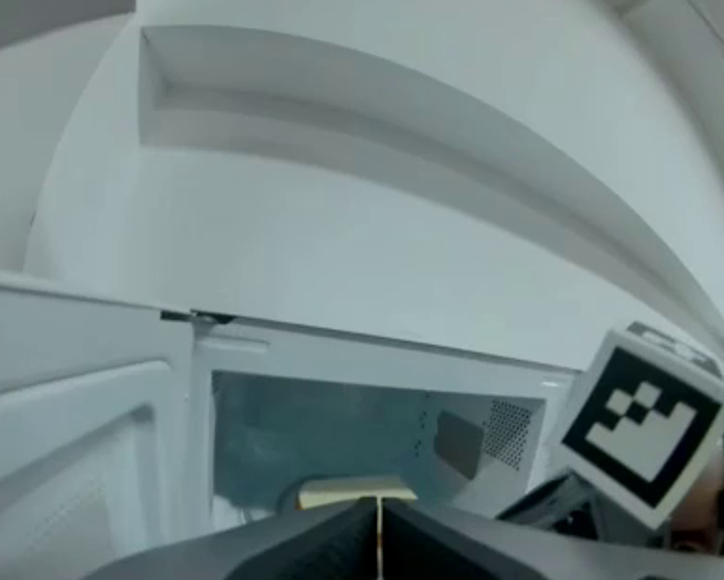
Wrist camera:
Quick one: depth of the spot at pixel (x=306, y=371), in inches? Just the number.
7

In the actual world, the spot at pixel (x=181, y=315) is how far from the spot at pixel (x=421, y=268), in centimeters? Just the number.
50

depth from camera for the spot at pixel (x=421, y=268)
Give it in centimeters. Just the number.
58

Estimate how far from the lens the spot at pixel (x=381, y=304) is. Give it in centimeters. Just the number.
54

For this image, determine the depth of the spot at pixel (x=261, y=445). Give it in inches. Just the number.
14

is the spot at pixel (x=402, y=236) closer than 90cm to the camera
yes

